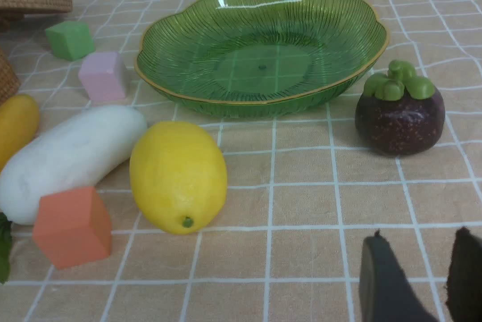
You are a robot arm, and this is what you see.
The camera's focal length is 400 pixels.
What does the mangosteen measure across? Roughly is fine. -> 3 inches
How far is the mangosteen from me, looking through this camera? Roughly is fine. -> 11 inches
